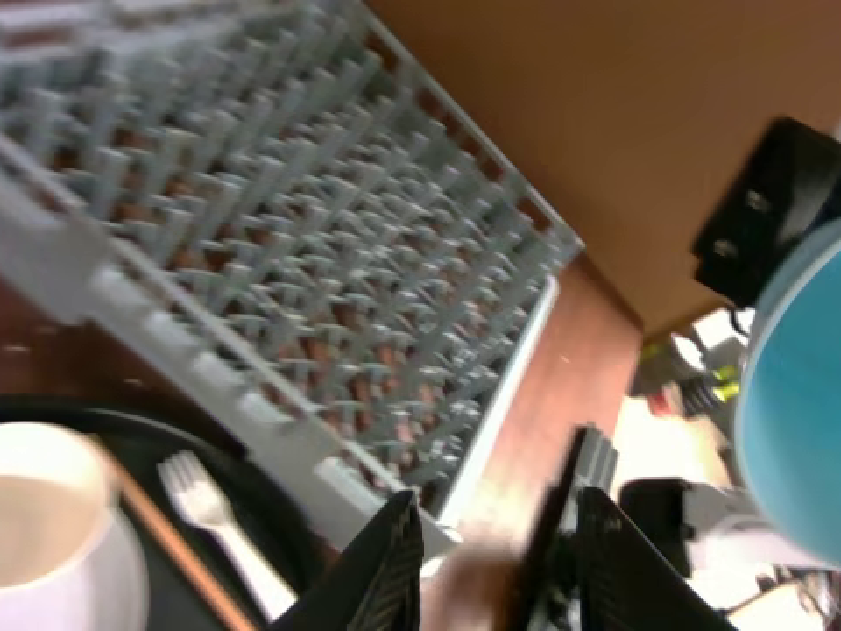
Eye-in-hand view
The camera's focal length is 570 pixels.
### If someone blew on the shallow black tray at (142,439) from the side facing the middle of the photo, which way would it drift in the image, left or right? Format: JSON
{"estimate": "left"}

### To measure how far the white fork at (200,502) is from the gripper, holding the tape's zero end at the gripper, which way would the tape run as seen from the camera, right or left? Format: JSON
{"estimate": "left"}

